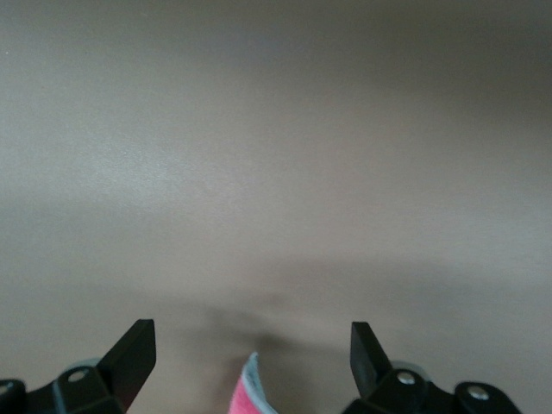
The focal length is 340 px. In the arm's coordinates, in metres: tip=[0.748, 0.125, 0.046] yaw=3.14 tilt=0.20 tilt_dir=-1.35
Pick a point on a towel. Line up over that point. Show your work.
Towel: pixel (247, 400)
Going straight down, the gripper lands at: (264, 308)
Offset right in the picture ~ -0.009 m
Offset up in the picture ~ -0.047 m
Picture right, in the arm's axes = (cos(yaw), sin(yaw)) = (cos(3.14), sin(3.14)) = (-1.000, 0.002)
Picture up, in the arm's axes = (-sin(yaw), cos(yaw)) = (-0.002, -1.000)
Move = offset right * picture right + offset up * picture up = -0.009 * (-1.000, 0.002) + (-0.047) * (-0.002, -1.000) = (0.009, 0.047) m
Target = tip + move = (0.748, 0.125) + (0.009, 0.047) = (0.757, 0.172) m
Length of the move = sqrt(0.009**2 + 0.047**2) = 0.048 m
Lined up before moving (within 0.02 m)? 0.048 >= 0.02, so no
